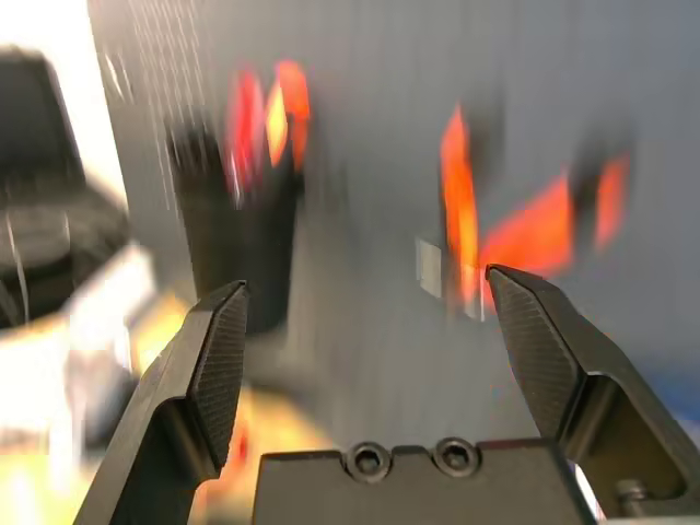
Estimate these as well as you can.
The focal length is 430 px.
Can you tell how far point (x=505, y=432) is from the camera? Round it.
0.28 m
